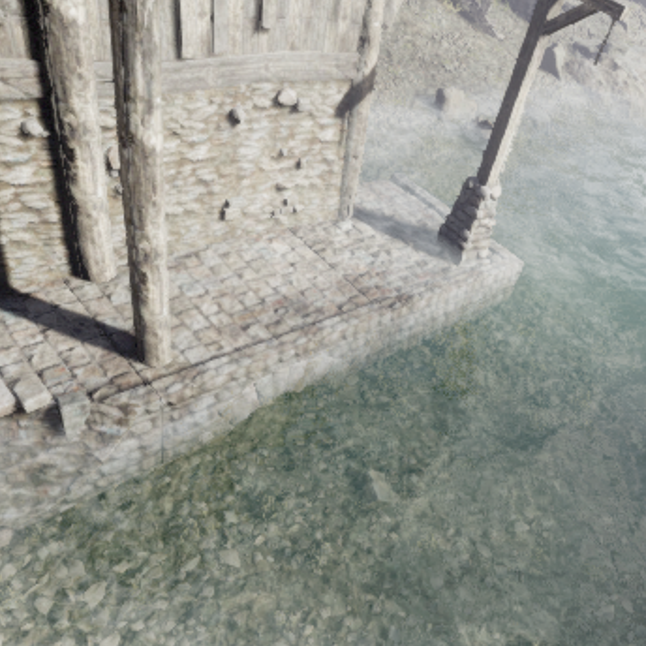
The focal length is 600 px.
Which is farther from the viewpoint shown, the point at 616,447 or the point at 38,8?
the point at 616,447

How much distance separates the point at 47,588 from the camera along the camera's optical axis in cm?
730

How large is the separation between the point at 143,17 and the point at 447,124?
12.8 metres

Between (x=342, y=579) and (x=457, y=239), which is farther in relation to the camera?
(x=457, y=239)

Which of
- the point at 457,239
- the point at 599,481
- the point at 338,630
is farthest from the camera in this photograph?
the point at 457,239

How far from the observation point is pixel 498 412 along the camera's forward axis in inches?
401

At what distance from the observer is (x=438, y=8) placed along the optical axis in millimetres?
21016

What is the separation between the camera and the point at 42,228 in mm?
9036

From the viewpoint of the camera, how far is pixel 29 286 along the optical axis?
30.8 feet

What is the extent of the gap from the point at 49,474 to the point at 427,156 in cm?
1185

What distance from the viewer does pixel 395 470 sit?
9.02 metres

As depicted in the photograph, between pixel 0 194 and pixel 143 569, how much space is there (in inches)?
197

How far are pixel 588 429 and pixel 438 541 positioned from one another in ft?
12.5

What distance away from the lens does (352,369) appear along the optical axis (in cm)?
1039

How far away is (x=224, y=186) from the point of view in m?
10.5

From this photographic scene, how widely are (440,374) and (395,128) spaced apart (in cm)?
847

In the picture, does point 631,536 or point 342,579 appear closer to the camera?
point 342,579

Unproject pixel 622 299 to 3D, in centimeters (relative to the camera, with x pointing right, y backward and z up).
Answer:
(709, -1329, 54)

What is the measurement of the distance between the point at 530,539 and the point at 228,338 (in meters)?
5.37

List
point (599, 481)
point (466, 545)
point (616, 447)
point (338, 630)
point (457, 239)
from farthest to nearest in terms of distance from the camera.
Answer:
point (457, 239), point (616, 447), point (599, 481), point (466, 545), point (338, 630)

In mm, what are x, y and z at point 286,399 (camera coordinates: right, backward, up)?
(-514, -9809, -1266)

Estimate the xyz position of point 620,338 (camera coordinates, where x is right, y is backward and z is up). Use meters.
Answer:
(6.49, -12.19, -0.36)

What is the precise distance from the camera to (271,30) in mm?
9344
